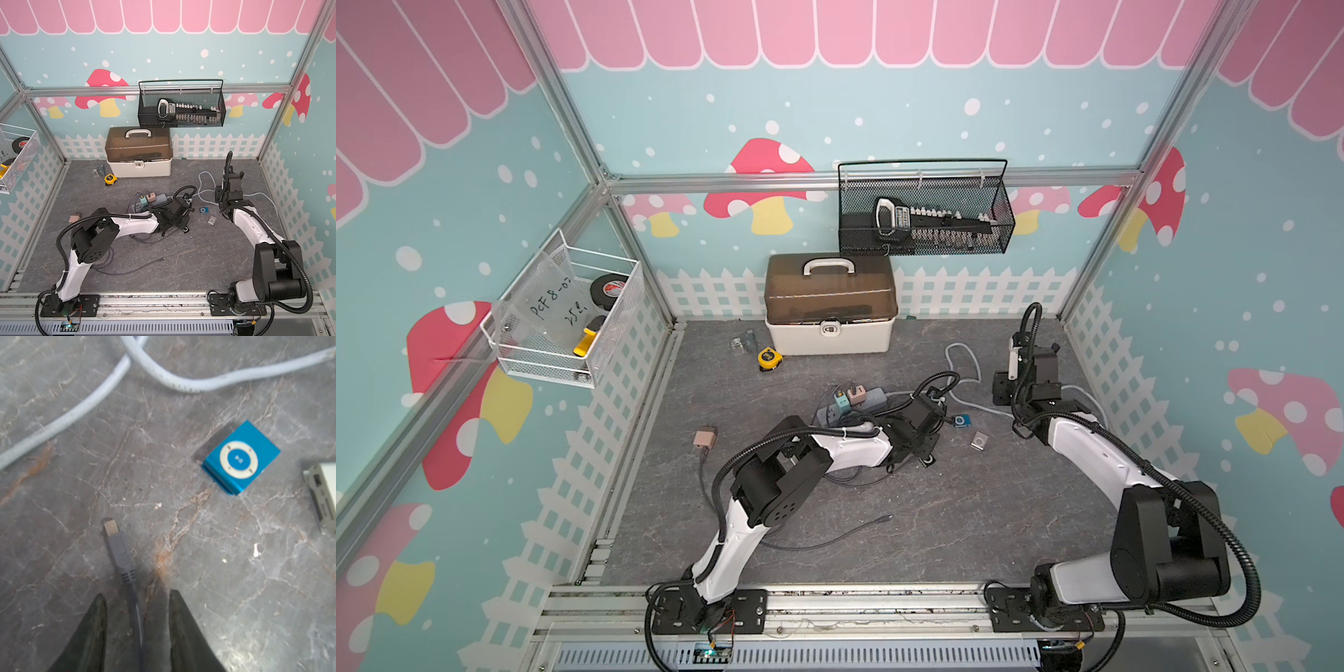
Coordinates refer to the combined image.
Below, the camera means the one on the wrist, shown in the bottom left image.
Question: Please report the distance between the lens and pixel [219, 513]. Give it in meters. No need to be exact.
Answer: about 0.12 m

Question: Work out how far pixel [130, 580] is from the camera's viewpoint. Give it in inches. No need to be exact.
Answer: about 4 in

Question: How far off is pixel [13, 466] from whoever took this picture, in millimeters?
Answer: about 109 mm

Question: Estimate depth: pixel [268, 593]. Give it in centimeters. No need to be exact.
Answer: about 12 cm

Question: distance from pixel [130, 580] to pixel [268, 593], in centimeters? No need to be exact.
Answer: about 8 cm

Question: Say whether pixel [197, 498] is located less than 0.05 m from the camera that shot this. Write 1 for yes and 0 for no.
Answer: 0

